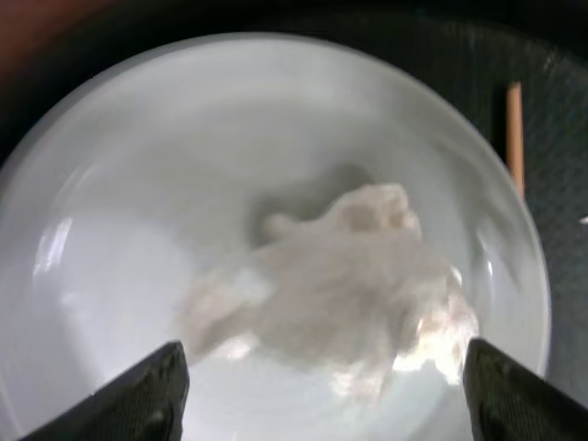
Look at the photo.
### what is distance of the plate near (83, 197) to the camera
5.9 in.

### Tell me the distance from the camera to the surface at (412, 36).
5.5 in.

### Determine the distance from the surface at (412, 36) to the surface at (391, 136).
1.5 in.

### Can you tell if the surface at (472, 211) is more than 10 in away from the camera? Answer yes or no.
No.

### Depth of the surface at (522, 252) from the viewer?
5.2 in.

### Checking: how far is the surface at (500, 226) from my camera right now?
5.2 in.

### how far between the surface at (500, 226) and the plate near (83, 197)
5.9 in.

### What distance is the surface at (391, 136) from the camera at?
5.5 in.

